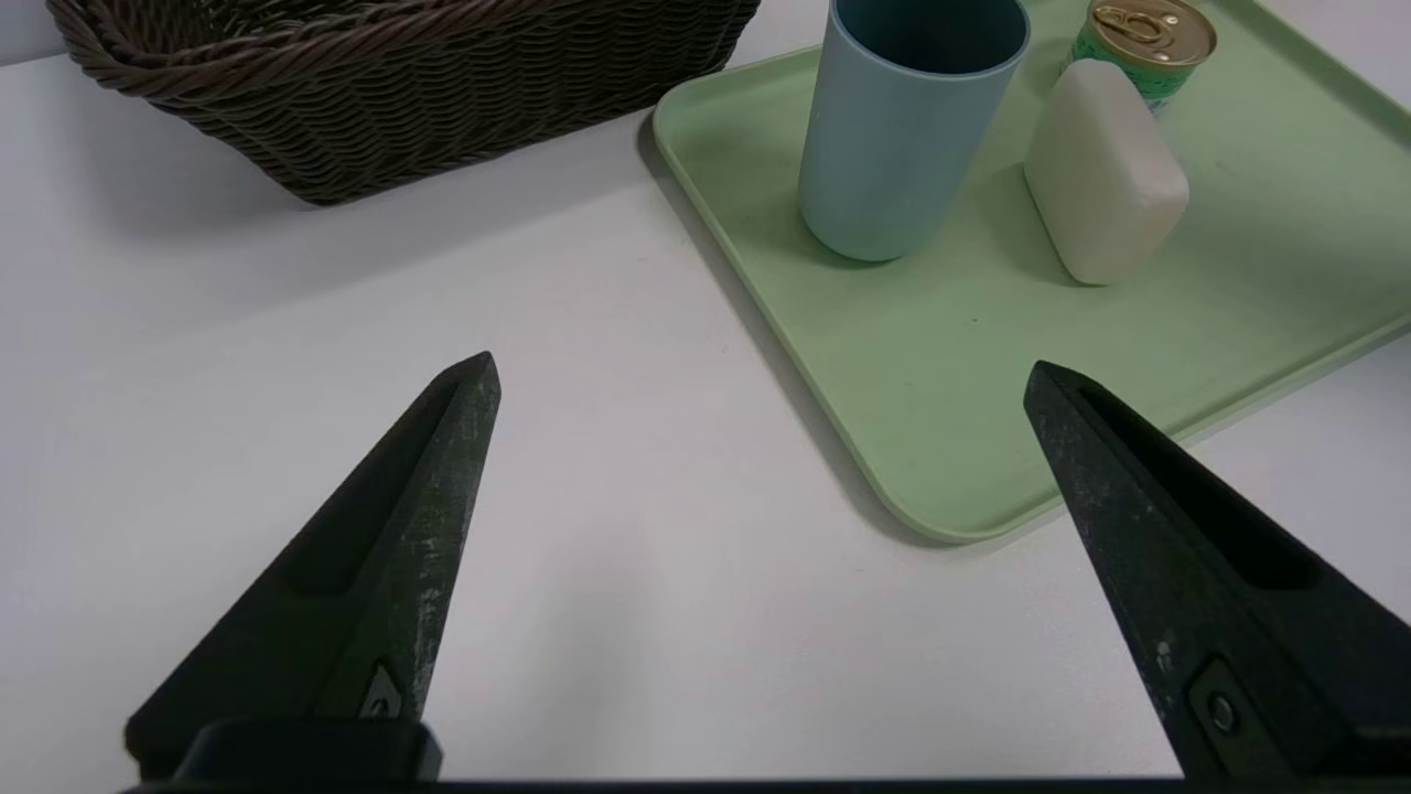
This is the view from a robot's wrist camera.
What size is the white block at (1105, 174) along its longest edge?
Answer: It's 8.6 centimetres long.
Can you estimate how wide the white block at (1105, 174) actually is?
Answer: Something like 5.9 centimetres.
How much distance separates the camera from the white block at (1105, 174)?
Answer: About 29.1 centimetres.
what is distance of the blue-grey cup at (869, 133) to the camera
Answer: 26.1 centimetres from the camera.
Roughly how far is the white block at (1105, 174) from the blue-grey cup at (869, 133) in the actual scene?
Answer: It comes to 10.9 centimetres.
